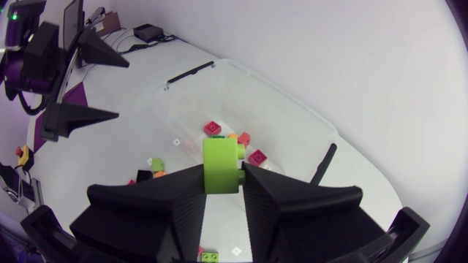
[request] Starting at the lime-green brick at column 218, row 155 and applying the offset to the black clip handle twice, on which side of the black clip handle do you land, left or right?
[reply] right
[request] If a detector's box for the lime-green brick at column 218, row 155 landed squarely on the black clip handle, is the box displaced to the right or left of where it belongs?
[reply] right
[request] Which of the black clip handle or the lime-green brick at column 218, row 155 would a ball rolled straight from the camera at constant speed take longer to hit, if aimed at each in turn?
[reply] the black clip handle
